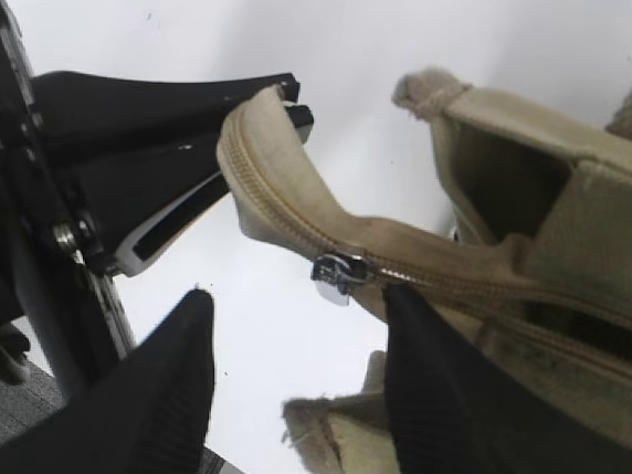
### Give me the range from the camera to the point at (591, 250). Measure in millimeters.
102 mm

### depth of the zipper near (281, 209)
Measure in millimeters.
121 mm

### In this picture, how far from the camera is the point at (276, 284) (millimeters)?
333 mm

